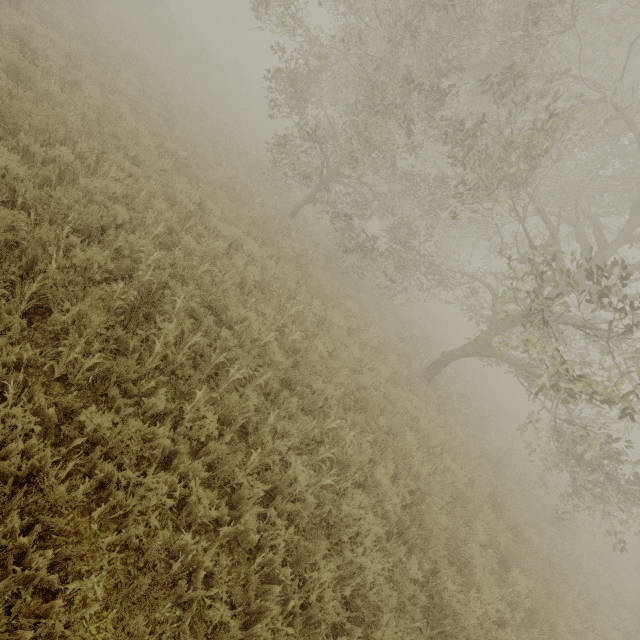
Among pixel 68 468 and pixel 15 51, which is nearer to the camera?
pixel 68 468

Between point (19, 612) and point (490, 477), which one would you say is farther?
point (490, 477)

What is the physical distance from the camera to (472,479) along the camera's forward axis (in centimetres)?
864

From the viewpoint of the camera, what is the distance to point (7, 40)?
25.2ft

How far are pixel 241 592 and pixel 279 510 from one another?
975mm

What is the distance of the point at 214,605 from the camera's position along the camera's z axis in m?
2.98

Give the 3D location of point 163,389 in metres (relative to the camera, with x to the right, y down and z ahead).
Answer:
(-2.10, 0.93, 4.29)

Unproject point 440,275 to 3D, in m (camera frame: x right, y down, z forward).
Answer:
(5.18, -1.91, 13.76)

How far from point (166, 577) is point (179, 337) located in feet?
10.3

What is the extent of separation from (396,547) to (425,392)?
20.5 feet

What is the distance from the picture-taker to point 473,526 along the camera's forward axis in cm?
688

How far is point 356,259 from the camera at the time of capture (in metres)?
12.6

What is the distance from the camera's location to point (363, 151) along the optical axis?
8359mm

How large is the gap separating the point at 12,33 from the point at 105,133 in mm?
4174

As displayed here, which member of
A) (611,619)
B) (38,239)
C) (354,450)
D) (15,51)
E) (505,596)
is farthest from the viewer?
(611,619)

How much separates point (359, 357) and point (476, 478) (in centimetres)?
446

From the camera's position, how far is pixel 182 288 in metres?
5.41

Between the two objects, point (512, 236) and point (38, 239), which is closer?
point (38, 239)

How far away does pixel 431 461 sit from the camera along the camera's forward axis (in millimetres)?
7738

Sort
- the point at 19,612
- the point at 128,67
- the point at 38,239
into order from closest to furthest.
1. the point at 19,612
2. the point at 38,239
3. the point at 128,67

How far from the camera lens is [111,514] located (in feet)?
10.5

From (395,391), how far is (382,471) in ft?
10.5

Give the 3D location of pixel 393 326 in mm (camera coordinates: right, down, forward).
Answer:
(3045, 269, 13258)
